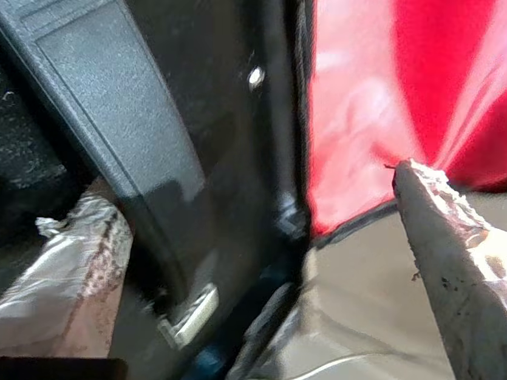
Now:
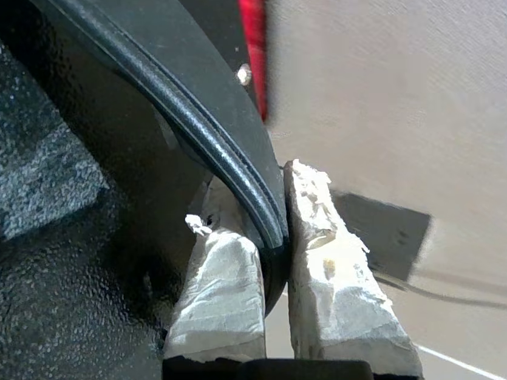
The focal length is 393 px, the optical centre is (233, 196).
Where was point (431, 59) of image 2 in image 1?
out of view
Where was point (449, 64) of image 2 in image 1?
out of view
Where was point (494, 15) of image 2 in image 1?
out of view
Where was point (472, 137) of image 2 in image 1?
out of view
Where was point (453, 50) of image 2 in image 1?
out of view
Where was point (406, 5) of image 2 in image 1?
out of view
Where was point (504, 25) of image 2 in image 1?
out of view
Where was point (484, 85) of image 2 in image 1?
out of view
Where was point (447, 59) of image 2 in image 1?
out of view
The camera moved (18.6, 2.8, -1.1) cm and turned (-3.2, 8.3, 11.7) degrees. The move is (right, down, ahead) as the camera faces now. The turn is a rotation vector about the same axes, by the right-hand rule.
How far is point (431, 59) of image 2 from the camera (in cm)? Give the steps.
In image 1: out of view, so can't triangulate
Depth by eye ≈ 22.9 cm
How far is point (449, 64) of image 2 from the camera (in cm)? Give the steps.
In image 1: out of view, so can't triangulate
Depth by eye ≈ 22.7 cm
